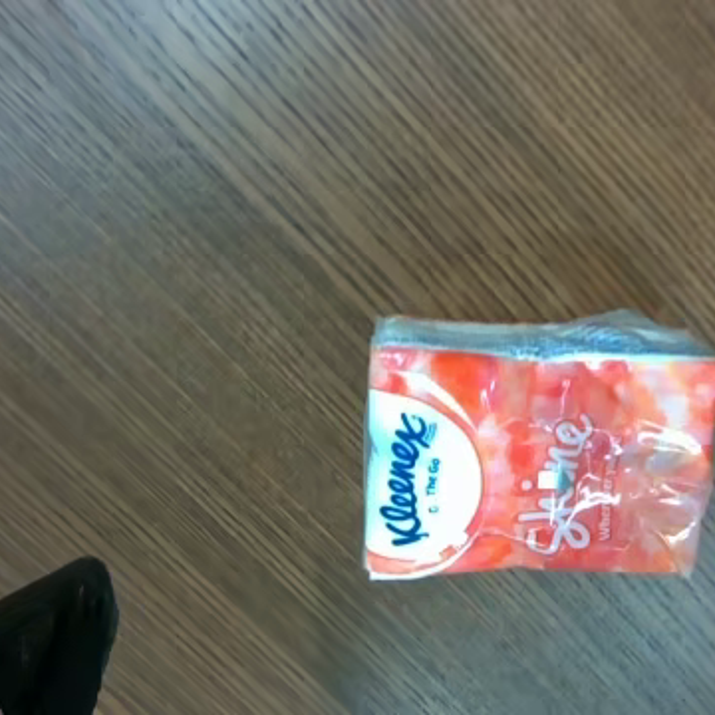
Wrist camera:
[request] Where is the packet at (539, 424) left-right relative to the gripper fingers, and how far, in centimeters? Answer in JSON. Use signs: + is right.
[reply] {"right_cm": 2.2}
